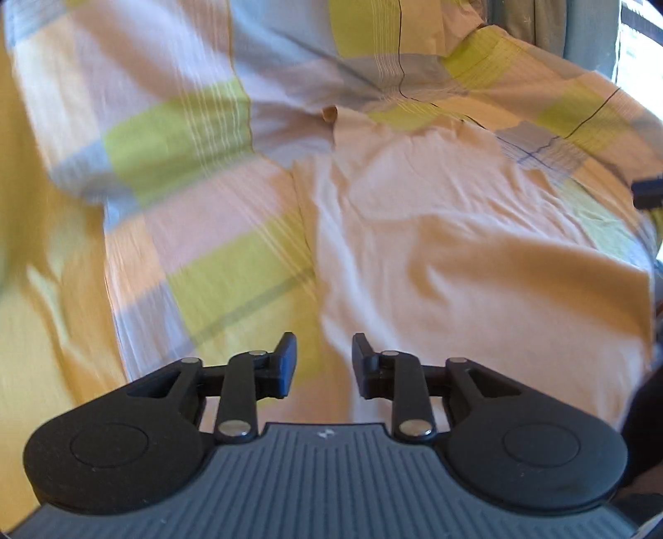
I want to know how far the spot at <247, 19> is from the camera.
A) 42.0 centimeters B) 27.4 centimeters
B
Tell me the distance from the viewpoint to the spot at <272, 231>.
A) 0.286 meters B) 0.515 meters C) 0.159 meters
A
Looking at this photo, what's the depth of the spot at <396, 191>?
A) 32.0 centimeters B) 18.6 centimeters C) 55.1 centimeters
A
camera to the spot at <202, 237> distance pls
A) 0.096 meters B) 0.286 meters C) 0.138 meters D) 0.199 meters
B
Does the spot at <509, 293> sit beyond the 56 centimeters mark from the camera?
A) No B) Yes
A
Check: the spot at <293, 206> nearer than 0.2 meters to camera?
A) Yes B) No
B
